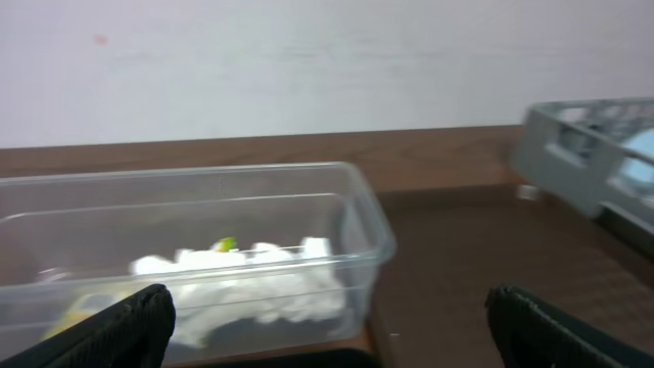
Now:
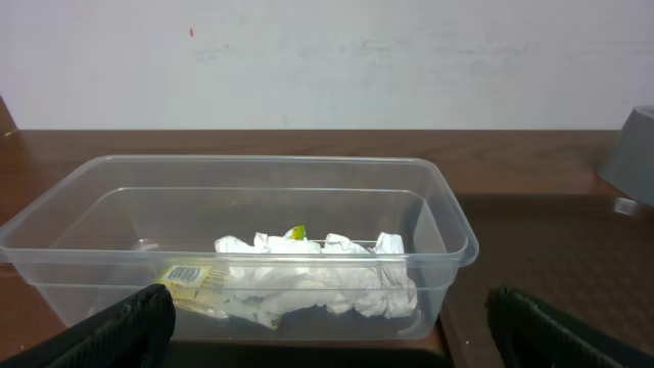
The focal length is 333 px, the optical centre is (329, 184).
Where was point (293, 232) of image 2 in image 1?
[222, 245]
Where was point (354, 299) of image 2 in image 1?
[282, 306]
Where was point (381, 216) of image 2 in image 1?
[310, 220]
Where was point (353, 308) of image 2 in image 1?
[281, 315]
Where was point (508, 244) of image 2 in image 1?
[432, 236]
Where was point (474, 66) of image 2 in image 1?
[395, 70]
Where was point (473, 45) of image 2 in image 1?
[393, 50]
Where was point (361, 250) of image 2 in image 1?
[287, 257]
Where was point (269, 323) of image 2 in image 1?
[196, 342]
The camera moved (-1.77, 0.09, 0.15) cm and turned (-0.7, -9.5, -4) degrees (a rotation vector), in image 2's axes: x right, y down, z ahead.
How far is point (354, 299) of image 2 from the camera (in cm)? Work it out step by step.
Same point in image 1: (282, 306)
Lens distortion: small
Corrected for the turn = (282, 306) rotated by (0.7, 9.5, 4) degrees = (329, 298)
Disparity in x = 329 - 354 = -25 px
Pixels from centre = 329 - 329 = 0 px
Depth = (focal length * move right - pixels from centre * move ahead) / disparity = (333 * (-1.77) - 0 * 0.15) / (-25) = (-589.41 - 0) / (-25) = -589.41 / (-25) = 23.6 cm
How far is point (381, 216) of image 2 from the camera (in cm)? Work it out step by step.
Same point in image 1: (310, 220)
Lens distortion: small
Corrected for the turn = (310, 220) rotated by (0.7, 9.5, 4) degrees = (363, 217)
Disparity in x = 363 - 381 = -18 px
Pixels from centre = 363 - 329 = 34 px
Depth = (focal length * move right - pixels from centre * move ahead) / disparity = (333 * (-1.77) - 34 * 0.15) / (-18) = (-589.41 - 5.1) / (-18) = -594.51 / (-18) = 33.0 cm
